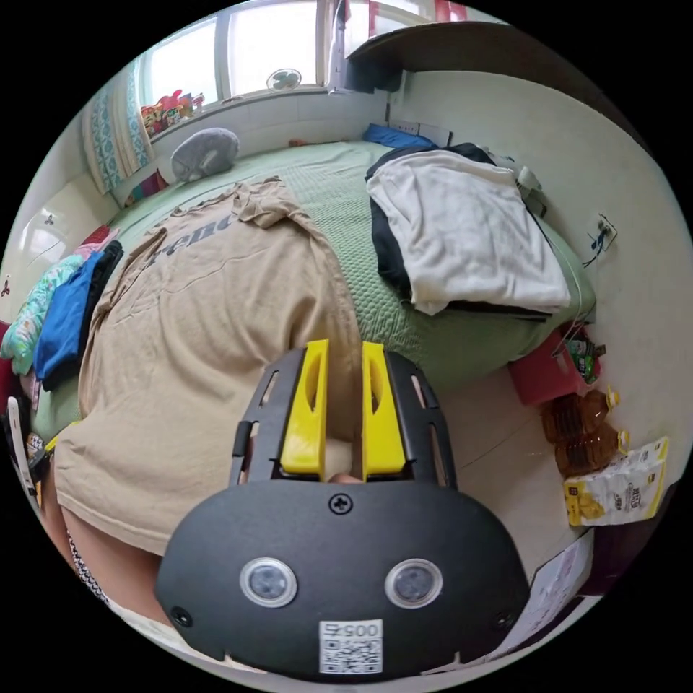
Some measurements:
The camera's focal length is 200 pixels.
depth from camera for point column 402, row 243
roughly 19.5cm
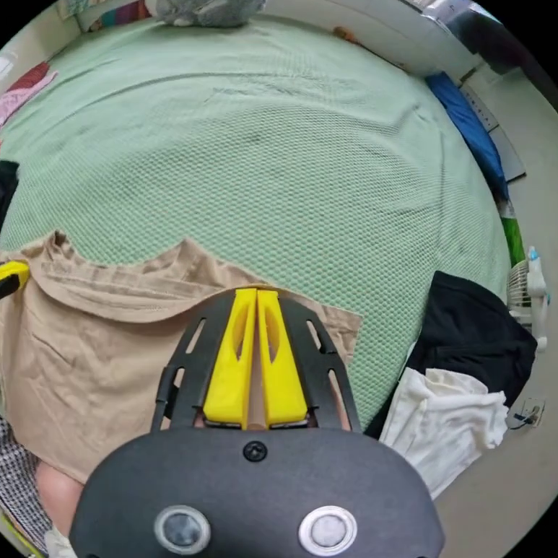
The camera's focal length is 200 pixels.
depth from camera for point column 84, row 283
roughly 16.3cm
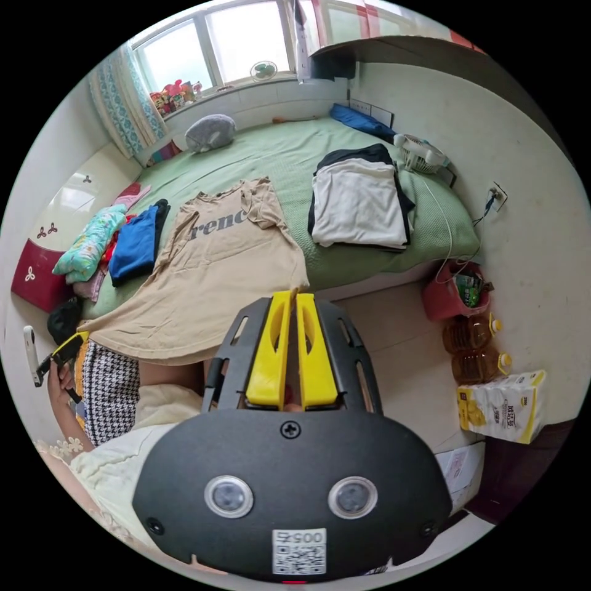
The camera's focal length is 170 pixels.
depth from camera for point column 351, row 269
roughly 49.1cm
